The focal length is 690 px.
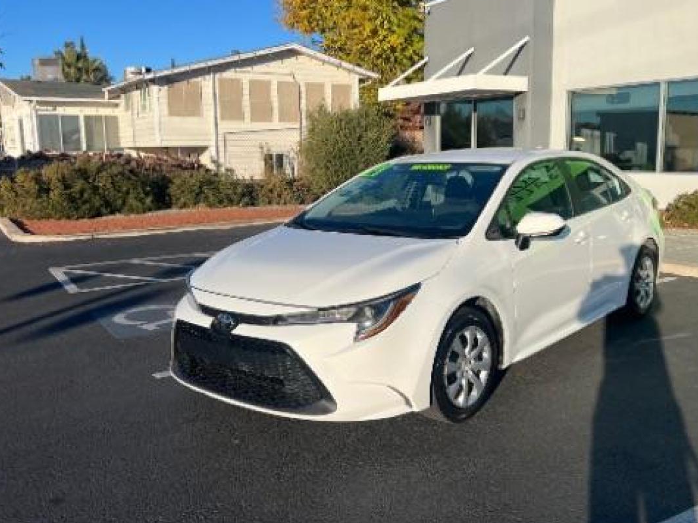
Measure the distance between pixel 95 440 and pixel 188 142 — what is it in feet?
75.0

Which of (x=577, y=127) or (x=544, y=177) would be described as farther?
(x=577, y=127)

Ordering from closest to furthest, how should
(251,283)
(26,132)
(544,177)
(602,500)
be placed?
(602,500) < (251,283) < (544,177) < (26,132)

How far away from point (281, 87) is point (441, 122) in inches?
396

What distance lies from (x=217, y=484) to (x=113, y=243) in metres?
10.0

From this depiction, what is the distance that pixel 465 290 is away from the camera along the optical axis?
12.9 ft

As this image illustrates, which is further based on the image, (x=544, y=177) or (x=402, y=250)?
(x=544, y=177)

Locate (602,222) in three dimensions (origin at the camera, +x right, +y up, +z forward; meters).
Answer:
(2.03, 0.31, 5.44)

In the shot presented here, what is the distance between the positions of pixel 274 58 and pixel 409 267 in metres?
24.7

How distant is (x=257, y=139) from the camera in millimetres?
26556

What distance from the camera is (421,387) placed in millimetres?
3715

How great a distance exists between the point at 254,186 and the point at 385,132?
13.0 ft

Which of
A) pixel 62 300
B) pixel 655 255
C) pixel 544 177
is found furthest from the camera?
pixel 62 300

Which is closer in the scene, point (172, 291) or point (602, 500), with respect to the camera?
point (602, 500)

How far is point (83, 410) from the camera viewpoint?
4567mm

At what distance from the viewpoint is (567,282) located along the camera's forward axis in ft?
16.1

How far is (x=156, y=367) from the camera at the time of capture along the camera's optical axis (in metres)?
5.38

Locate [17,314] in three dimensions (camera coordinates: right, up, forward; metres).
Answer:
(-3.37, -0.54, 7.22)

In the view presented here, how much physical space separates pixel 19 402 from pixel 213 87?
22639 mm

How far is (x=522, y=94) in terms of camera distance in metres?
16.4

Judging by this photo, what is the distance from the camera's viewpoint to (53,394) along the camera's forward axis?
486 centimetres

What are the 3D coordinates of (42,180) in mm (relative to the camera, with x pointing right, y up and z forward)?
(-6707, 1786, 15496)

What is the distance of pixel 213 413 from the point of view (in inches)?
173
